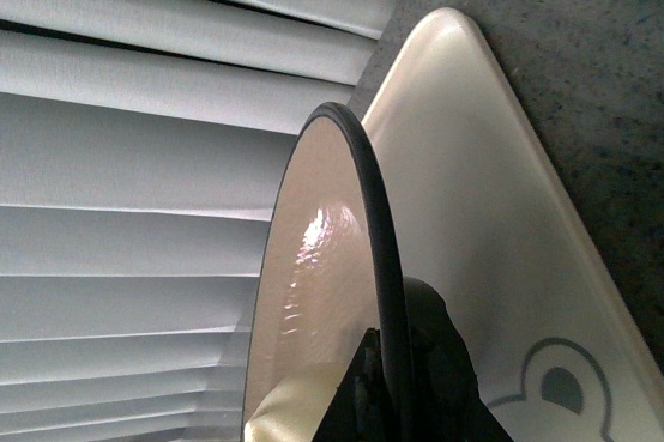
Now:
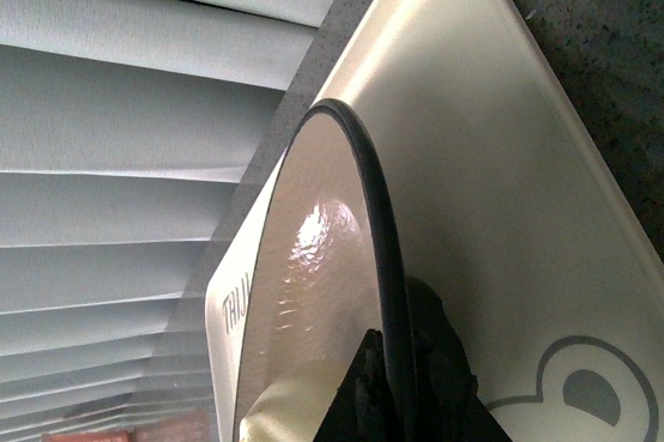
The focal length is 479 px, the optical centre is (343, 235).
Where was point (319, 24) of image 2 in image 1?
[354, 82]
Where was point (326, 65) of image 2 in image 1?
[360, 117]
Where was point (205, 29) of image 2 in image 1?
[258, 89]
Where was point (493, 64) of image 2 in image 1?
[483, 112]
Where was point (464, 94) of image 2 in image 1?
[463, 137]
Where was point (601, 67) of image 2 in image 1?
[565, 113]
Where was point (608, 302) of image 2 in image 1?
[571, 306]
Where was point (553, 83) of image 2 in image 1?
[526, 126]
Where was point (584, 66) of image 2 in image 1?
[553, 112]
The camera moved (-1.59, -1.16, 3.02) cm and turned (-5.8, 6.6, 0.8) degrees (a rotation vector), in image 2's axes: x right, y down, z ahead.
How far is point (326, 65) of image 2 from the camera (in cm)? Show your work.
In image 1: (360, 117)
Lens distortion: small
With the camera's turn undone = (360, 117) rotated by (5.8, -6.6, -0.8) degrees = (302, 64)
Disparity in x = 302 − 326 = -24 px
Pixels from centre = 302 − 343 = -41 px
Depth = (focal length × move right − pixels from centre × move ahead) / disparity = (479 × (-1.59) − (-41) × 3.02) / (-24) = (-761.61 − (-123.82)) / (-24) = -637.79 / (-24) = 26.6 cm
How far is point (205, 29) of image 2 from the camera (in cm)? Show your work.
In image 1: (258, 89)
Lens distortion: small
With the camera's turn undone = (258, 89) rotated by (5.8, -6.6, -0.8) degrees = (193, 31)
Disparity in x = 193 − 205 = -12 px
Pixels from centre = 193 − 343 = -150 px
Depth = (focal length × move right − pixels from centre × move ahead) / disparity = (479 × (-1.59) − (-150) × 3.02) / (-12) = (-761.61 − (-453)) / (-12) = -308.61 / (-12) = 25.7 cm
